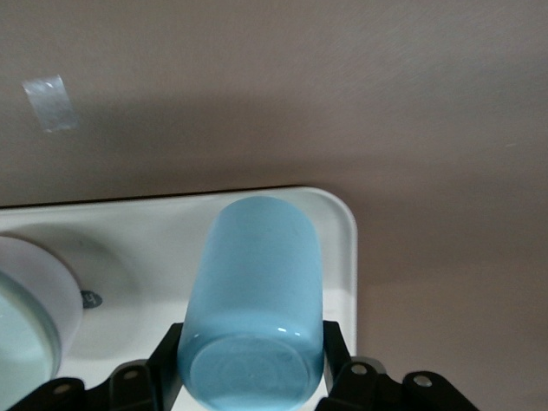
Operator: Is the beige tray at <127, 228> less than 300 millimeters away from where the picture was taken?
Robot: yes
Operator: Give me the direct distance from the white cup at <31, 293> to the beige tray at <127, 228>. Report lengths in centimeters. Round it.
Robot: approx. 7 centimeters
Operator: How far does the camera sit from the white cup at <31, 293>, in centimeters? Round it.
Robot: approx. 20 centimeters
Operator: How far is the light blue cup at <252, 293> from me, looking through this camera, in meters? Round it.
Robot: approx. 0.12 meters
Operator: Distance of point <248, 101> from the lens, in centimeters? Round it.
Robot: approx. 21 centimeters
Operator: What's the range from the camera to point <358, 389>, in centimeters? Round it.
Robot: approx. 10 centimeters
